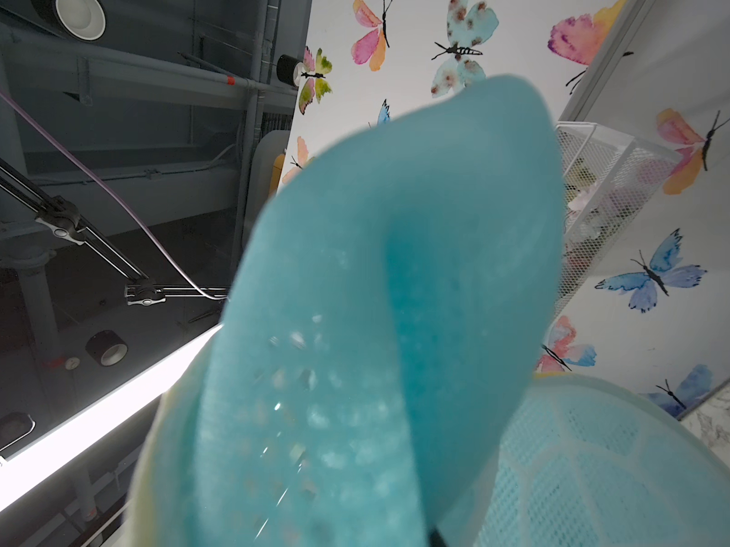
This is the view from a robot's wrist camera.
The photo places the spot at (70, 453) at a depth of 53.8 centimeters.
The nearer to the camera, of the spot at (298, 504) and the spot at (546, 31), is the spot at (298, 504).
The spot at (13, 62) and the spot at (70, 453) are 145.8 centimeters apart.
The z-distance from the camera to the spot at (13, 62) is 113.6 centimeters.
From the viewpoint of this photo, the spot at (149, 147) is 225.7 centimeters away.
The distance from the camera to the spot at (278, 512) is 8.4 centimeters.
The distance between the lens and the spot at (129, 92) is 152.2 centimeters.
